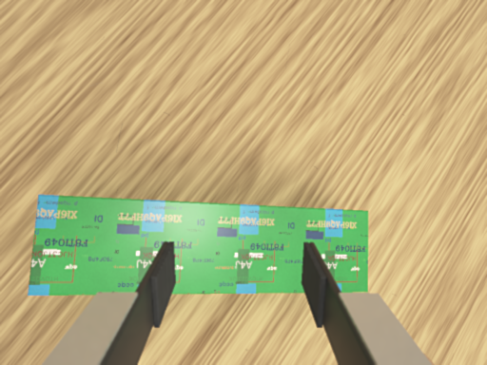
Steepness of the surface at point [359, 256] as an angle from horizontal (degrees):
0
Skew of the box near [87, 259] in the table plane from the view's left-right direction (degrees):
3
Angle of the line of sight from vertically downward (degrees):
13
